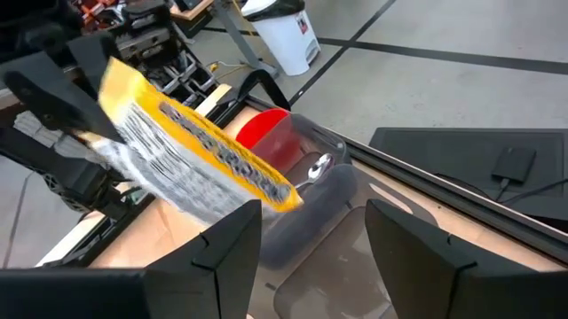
Q: Panning which way, right or left, would carry the yellow food packet at [186, 162] out of view before it ever reaches the centre?
A: Right
Q: If the aim is to nudge the yellow food packet at [186, 162] so it ends up nearer the spoon at [322, 162], should the gripper contact the yellow food packet at [186, 162] on its left or right side from the camera's perspective?
A: Left
